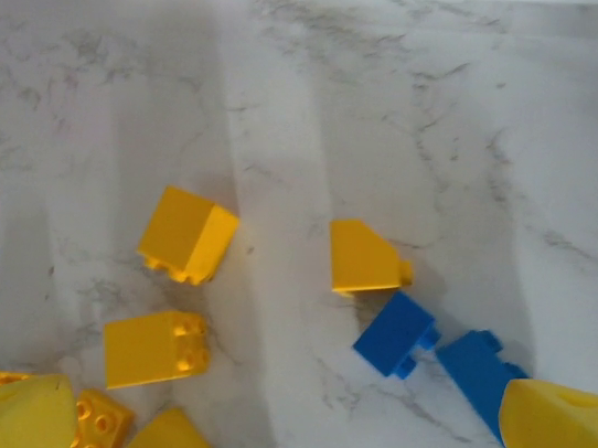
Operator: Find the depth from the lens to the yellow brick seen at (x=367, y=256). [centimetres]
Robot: 18.9 cm
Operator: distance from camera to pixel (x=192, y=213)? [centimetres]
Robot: 21.6 cm
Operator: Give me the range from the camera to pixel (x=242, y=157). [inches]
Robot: 10.0 in
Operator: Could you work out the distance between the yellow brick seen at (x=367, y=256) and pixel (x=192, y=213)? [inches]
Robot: 3.5 in
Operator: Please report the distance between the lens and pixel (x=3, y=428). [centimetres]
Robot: 7.0 cm
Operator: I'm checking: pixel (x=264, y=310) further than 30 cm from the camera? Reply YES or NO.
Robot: NO
